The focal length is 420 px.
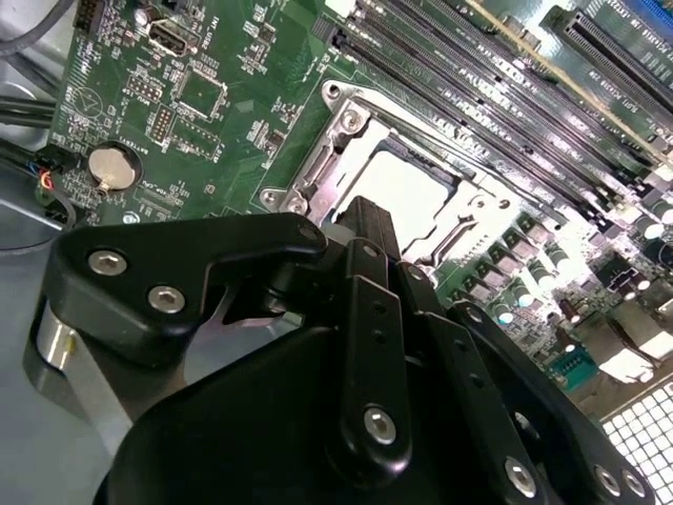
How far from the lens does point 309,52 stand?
0.162 metres

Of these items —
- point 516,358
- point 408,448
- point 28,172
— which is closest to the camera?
point 408,448

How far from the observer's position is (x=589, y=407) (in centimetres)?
23.3

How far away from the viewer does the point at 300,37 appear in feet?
0.522

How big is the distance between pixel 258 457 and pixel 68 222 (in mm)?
174

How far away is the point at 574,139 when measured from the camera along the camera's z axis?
0.176 metres

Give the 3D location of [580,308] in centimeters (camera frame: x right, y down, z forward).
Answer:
(13.5, 3.3, 22.8)

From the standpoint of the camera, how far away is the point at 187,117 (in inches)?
6.94

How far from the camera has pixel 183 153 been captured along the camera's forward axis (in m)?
0.185

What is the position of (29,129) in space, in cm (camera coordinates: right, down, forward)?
(-14.5, -5.7, 19.5)

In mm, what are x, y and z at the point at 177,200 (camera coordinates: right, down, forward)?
(-75, -23, 198)

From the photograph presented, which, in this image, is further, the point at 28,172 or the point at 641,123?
the point at 28,172

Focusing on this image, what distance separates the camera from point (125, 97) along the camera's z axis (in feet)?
0.565

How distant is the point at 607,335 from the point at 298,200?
0.579 feet

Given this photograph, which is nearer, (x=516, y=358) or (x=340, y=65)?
(x=516, y=358)

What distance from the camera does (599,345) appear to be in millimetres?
218

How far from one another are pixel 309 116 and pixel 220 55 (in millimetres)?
42

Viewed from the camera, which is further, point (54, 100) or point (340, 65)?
point (54, 100)

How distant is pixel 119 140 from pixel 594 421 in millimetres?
281

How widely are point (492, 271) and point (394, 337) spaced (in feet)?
0.455

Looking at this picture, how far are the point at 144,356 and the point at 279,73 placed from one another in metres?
0.130

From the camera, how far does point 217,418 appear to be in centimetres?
6.2

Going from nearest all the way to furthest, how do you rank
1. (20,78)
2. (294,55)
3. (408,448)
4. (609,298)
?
(408,448)
(294,55)
(20,78)
(609,298)
